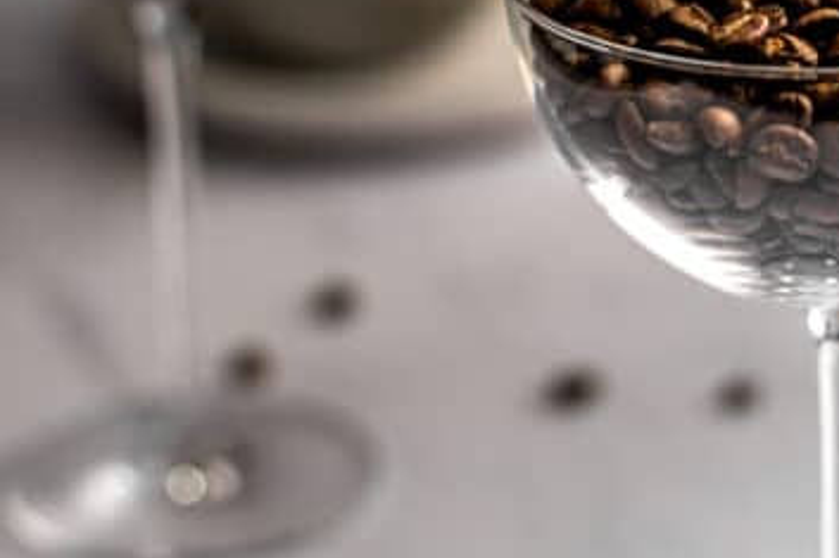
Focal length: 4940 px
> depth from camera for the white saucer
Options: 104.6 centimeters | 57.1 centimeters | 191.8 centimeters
104.6 centimeters
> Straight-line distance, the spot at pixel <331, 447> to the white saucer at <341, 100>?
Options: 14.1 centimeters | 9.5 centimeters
14.1 centimeters
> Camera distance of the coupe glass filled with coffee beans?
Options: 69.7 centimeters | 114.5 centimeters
69.7 centimeters
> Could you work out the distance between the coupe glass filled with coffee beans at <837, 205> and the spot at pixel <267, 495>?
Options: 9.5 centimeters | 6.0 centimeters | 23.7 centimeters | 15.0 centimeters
23.7 centimeters
